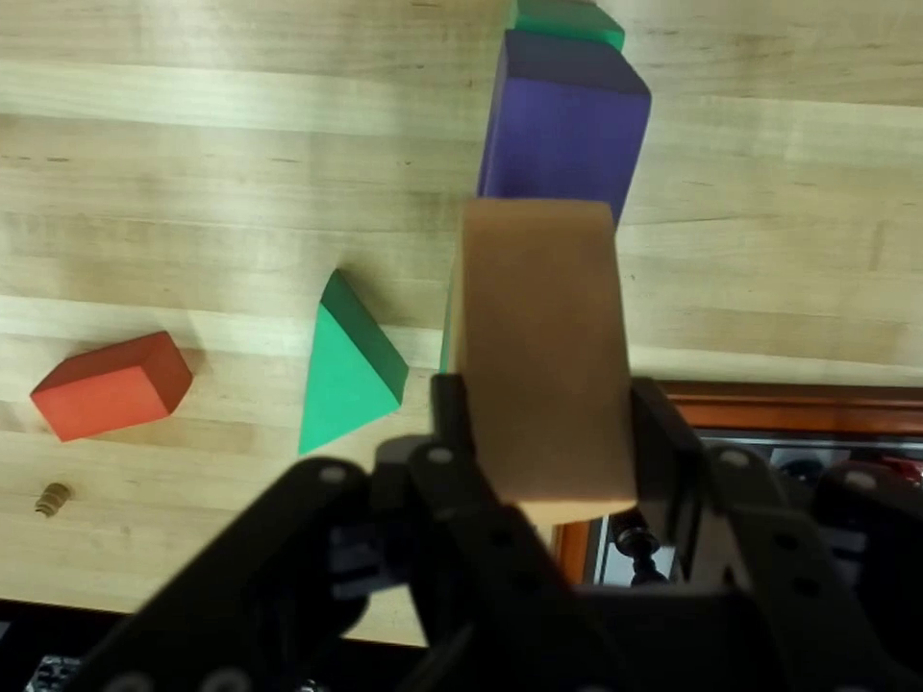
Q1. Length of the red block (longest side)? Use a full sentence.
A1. Physically, the red block is about 84 millimetres in length.

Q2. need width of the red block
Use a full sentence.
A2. The red block has a width of 49 millimetres.

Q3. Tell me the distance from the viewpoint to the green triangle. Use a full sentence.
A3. The camera sees the green triangle at a depth of 367 millimetres.

